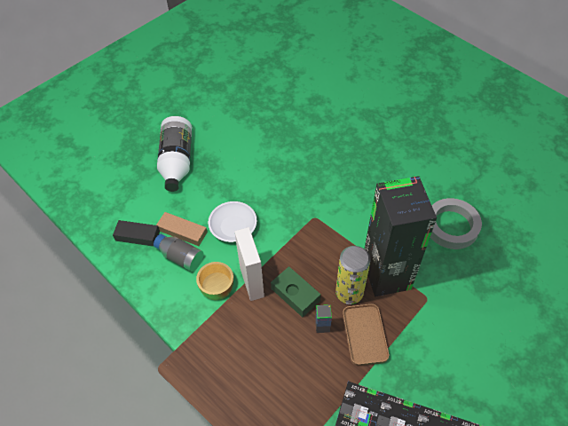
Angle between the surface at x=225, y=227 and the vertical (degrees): 89
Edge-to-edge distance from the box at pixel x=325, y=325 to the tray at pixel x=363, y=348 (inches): 1.1
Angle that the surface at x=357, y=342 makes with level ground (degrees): 0
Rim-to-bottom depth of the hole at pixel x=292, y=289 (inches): 0.4
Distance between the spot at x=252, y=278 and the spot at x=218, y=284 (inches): 4.5
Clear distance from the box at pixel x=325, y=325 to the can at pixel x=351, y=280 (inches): 1.7
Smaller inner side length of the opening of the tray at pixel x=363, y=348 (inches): 2.6
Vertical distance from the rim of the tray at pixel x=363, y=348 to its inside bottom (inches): 0.3
